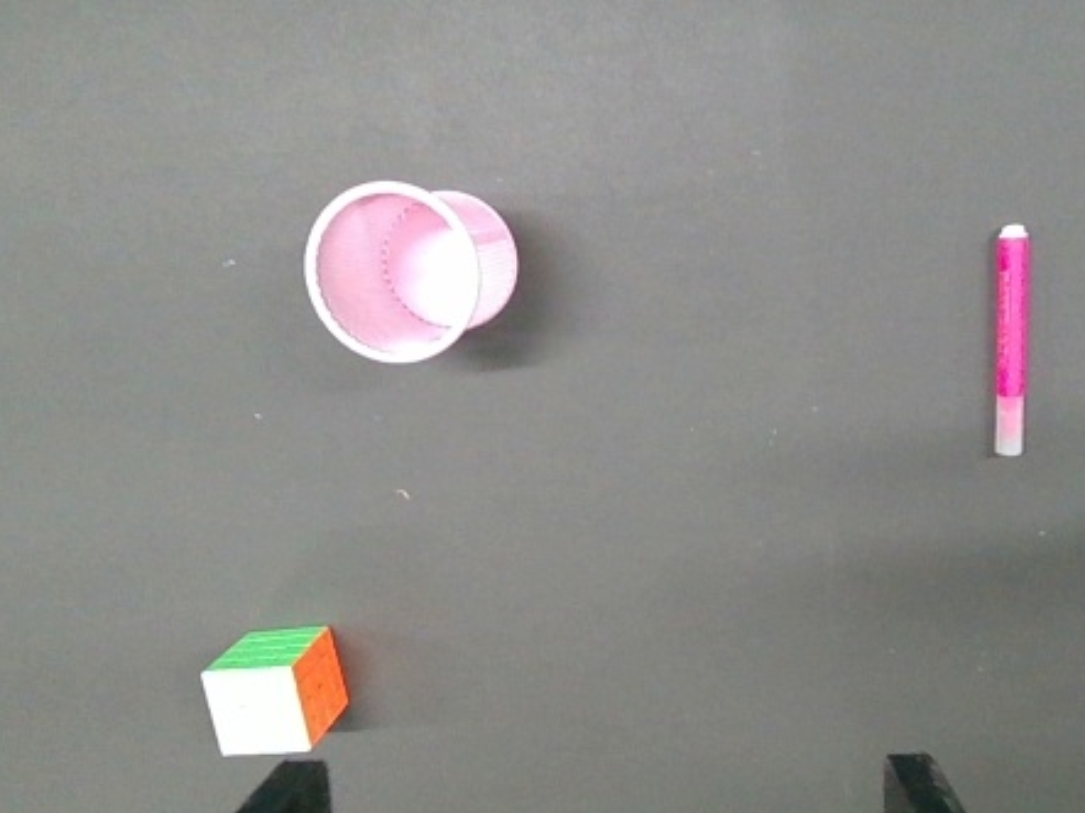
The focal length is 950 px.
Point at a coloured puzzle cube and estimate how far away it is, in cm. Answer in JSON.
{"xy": [275, 689], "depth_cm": 59.3}
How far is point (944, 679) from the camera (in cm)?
61.6
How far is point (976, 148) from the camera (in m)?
0.527
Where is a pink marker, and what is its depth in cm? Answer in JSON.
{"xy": [1015, 241], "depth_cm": 53.2}
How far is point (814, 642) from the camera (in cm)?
61.7
